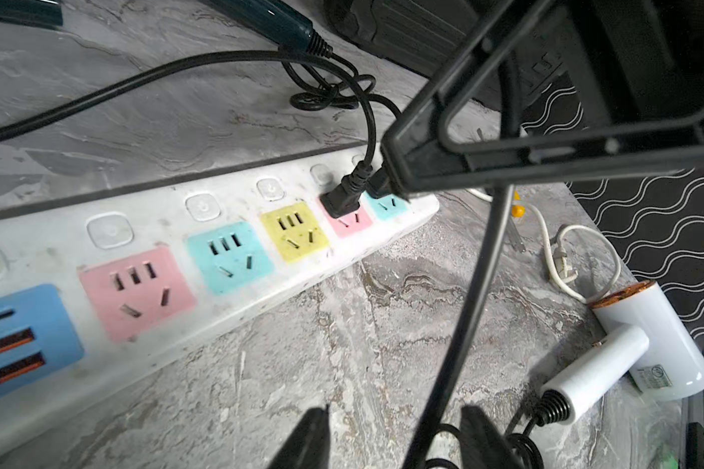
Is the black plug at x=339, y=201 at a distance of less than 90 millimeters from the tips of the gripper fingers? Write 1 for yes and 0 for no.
0
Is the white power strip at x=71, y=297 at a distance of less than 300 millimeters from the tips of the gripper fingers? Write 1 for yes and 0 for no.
1
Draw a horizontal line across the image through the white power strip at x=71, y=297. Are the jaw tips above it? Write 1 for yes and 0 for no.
0
